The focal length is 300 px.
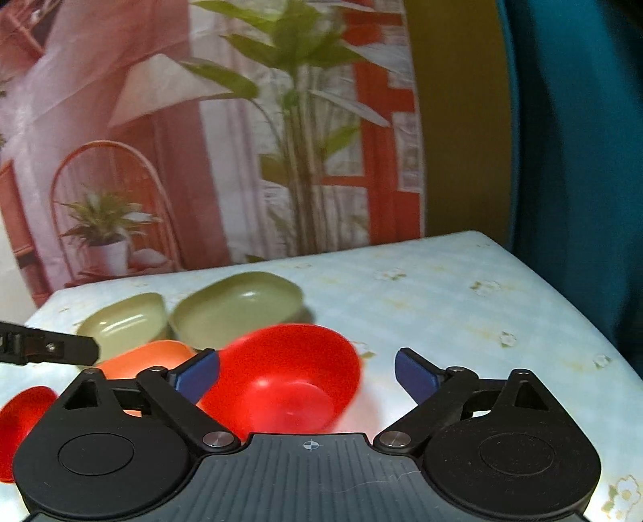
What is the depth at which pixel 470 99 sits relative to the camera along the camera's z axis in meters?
0.42

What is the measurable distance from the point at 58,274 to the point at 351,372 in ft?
3.02

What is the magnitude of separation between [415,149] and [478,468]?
0.54m

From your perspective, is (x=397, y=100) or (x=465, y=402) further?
(x=397, y=100)

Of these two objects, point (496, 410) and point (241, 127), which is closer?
point (496, 410)

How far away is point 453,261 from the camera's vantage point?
41.9 centimetres

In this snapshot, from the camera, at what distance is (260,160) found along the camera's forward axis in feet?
1.70

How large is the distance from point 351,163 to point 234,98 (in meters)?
0.25

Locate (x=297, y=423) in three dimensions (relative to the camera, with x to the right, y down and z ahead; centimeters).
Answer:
(-0.6, 11.0, 21.6)

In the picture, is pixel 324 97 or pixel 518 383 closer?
pixel 518 383

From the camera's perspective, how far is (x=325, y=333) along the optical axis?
0.24 meters

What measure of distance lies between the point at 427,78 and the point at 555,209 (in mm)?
312

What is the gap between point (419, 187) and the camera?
0.51 meters

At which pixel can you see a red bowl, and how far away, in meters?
(287, 382), 0.249 meters

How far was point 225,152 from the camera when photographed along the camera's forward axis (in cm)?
51.4

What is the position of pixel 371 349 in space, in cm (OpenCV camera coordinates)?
(6.3, 6.5, 28.2)

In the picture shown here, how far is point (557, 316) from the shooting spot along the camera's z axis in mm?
261

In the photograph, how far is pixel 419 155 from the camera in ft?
1.59
